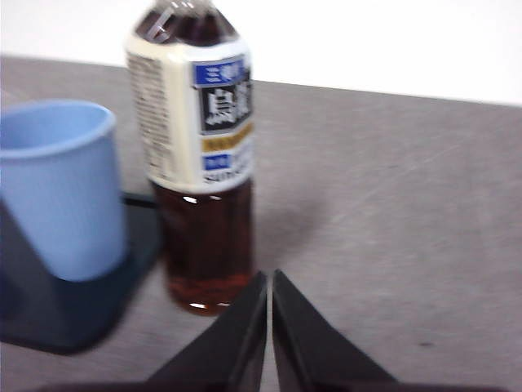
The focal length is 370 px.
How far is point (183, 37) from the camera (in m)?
0.170
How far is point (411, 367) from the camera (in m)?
0.224
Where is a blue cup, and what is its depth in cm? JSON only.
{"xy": [56, 192], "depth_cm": 21.8}
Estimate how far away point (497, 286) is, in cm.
28.1
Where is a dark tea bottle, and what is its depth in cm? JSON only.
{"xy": [201, 146], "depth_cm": 19.4}
